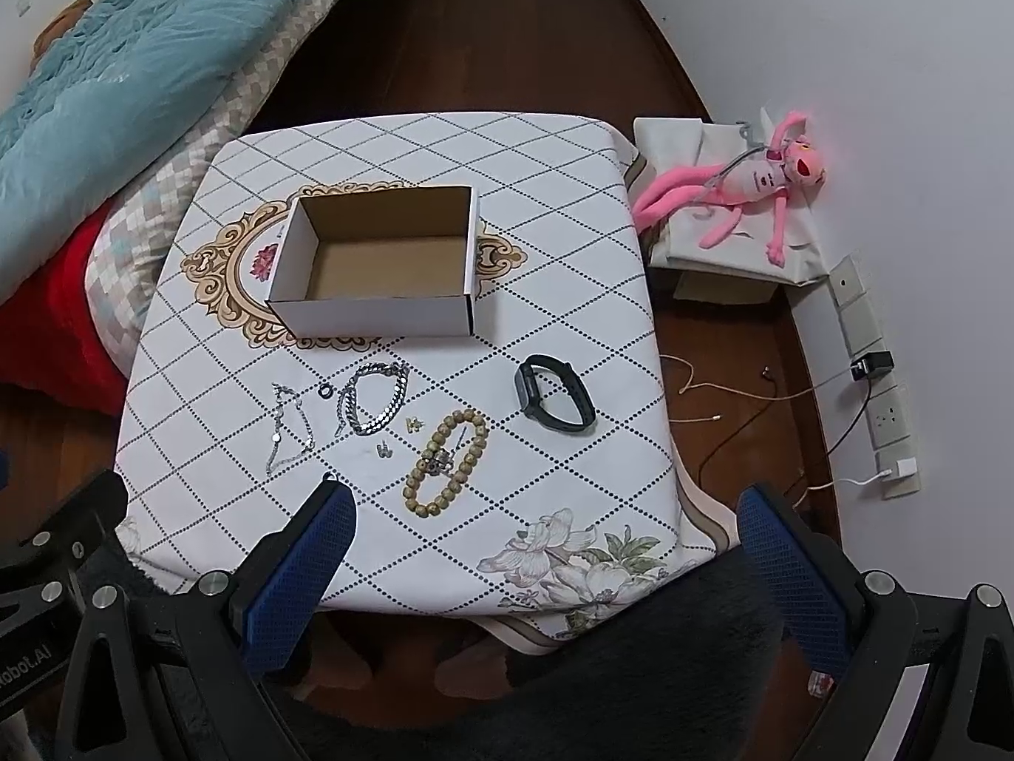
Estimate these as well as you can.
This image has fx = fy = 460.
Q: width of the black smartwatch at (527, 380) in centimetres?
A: 5.8
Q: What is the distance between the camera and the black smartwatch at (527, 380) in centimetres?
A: 37.1
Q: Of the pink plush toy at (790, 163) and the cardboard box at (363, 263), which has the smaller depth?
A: cardboard box
